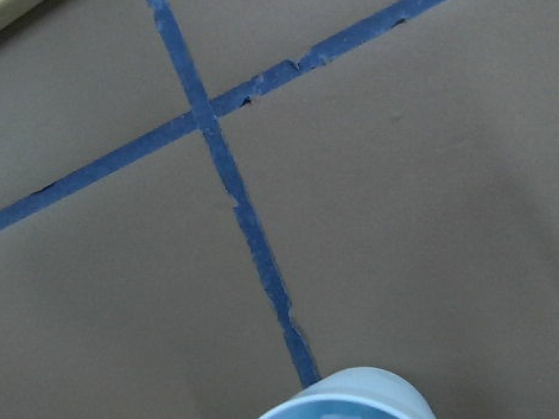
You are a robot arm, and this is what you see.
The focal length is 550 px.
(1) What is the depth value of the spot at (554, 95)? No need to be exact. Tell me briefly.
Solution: About 223 mm from the camera.
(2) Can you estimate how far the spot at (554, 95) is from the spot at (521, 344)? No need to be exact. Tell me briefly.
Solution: The distance is about 102 mm.
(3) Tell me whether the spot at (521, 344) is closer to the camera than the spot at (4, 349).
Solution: yes
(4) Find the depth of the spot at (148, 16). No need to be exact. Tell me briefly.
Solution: The camera is 273 mm from the spot at (148, 16).
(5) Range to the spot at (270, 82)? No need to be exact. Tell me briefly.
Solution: The spot at (270, 82) sits about 255 mm away.
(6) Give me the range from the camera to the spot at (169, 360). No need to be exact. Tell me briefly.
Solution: Somewhere near 263 mm.
